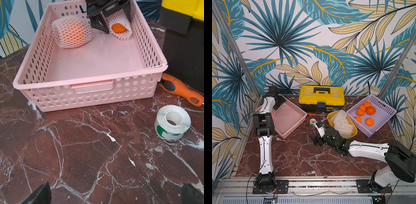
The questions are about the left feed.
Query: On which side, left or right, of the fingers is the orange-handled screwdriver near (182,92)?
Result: The answer is right.
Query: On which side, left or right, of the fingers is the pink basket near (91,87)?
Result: The answer is left.
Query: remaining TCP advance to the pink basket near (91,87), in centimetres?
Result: Looks like 16.9 cm.
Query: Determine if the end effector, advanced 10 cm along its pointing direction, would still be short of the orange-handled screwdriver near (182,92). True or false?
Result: true
